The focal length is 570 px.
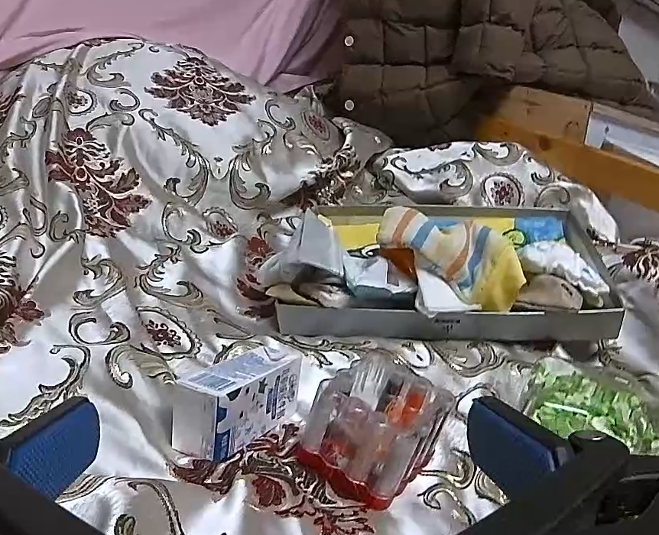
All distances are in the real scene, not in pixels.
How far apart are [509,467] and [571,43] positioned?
3.664 feet

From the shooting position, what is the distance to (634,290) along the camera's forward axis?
0.560m

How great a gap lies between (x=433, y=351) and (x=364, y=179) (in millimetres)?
548

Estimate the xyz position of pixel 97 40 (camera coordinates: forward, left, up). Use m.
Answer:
(0.910, 0.413, 0.413)

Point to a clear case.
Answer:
(373, 437)

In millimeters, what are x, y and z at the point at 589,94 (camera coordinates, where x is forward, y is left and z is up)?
(991, -510, 332)

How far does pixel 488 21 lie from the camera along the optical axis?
937 mm

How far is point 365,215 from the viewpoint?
790 mm

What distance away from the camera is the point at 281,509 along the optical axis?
295 millimetres

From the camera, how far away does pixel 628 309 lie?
55.8cm

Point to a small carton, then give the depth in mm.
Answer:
(235,403), 372 mm

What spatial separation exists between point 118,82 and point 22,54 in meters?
0.242

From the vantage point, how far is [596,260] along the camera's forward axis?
2.038ft

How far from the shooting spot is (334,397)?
0.357 metres

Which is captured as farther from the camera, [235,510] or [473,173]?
[473,173]

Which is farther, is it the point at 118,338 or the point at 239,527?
the point at 118,338

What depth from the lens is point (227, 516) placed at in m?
0.274

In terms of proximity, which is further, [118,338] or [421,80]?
[421,80]

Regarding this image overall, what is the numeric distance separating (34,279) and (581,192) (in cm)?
74.3
